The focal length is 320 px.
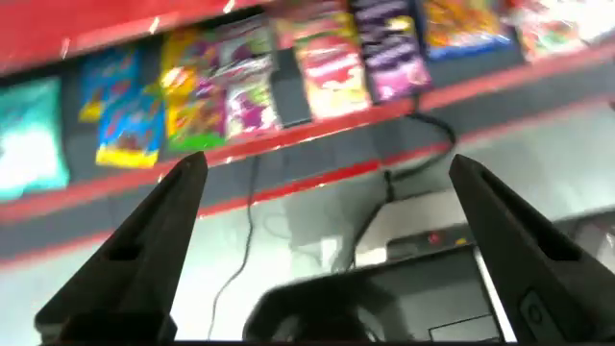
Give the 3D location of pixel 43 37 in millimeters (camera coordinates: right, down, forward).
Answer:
(-184, -101, 220)

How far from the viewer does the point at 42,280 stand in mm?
991

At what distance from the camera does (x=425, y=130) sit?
1.02 meters

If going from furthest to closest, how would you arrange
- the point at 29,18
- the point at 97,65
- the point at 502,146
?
the point at 502,146 > the point at 97,65 > the point at 29,18

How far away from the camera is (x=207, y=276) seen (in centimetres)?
104.4

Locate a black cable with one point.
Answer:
[411, 172]

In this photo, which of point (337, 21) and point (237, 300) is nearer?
point (337, 21)

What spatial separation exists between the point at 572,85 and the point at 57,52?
1.37m

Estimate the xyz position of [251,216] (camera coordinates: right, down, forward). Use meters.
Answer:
(-0.186, 0.120, 1.063)

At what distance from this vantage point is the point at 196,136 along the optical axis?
1.925ft

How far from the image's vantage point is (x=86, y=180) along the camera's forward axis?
0.57m

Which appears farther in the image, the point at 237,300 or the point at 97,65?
the point at 237,300

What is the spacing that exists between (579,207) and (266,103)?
119.9 centimetres

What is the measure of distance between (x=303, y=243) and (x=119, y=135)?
26.17 inches

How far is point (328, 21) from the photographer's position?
1.999 feet

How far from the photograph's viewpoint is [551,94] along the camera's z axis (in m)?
1.05

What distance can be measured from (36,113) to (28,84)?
82 millimetres

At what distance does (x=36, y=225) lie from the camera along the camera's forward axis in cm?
94.6
